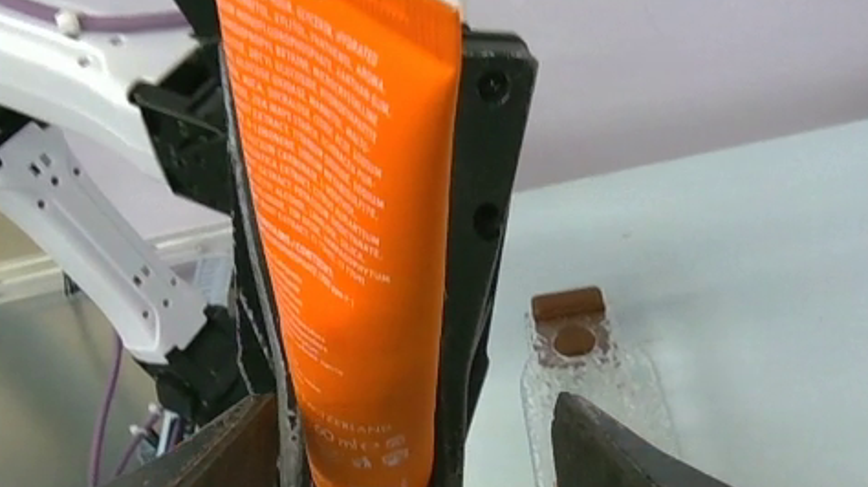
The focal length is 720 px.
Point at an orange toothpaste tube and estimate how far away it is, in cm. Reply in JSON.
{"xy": [341, 54], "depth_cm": 8.7}
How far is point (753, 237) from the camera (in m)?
0.704
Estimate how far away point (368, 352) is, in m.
0.118
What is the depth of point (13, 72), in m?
0.350
